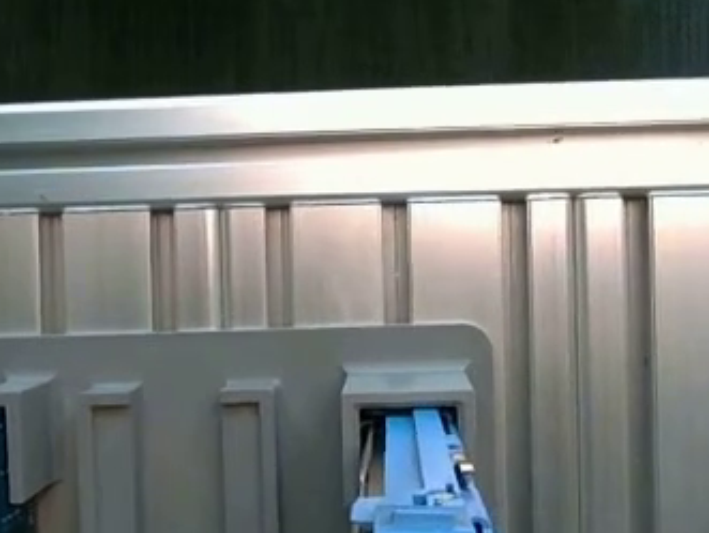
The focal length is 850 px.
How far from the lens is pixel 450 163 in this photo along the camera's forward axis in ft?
0.910

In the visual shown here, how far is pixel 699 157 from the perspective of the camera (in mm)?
275

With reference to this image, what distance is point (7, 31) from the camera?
1.062 m

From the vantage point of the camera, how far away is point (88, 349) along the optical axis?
0.911 ft

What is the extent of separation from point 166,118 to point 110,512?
0.425 feet

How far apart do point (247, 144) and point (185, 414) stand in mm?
91

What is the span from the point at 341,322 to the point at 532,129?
3.50 inches

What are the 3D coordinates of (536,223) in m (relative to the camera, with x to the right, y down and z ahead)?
(0.059, -0.014, 0.278)

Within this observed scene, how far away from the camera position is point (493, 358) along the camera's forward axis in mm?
281

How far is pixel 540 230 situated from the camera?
279 mm

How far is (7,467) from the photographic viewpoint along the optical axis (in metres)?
0.262

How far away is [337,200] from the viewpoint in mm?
280

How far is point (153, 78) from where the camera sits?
3.457ft

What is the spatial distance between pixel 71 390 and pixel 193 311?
0.047 metres

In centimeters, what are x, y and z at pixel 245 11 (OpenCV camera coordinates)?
(-13.6, -31.6, 104.0)

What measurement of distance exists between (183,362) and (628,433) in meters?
0.148

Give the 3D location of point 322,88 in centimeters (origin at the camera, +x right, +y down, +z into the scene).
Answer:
(-4.0, -22.0, 104.4)
